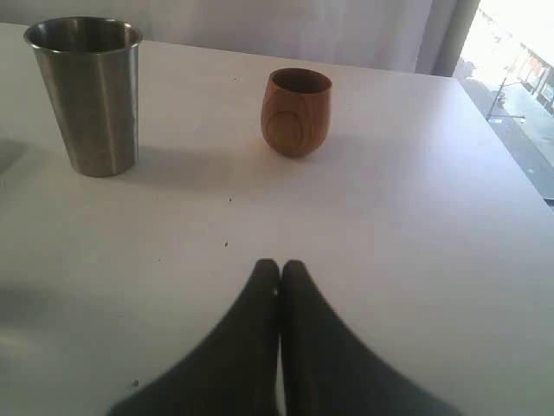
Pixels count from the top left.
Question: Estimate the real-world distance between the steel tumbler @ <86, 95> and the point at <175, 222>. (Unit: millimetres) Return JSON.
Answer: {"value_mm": 121}

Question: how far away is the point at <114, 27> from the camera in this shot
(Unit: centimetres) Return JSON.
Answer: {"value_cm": 36.7}

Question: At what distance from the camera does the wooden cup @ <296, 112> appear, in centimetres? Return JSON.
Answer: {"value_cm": 41.6}

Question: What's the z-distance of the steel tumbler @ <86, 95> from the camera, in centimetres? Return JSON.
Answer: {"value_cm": 33.5}

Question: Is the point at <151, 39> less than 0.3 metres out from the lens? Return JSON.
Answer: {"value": false}

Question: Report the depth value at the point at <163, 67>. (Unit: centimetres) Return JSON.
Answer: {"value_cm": 63.9}

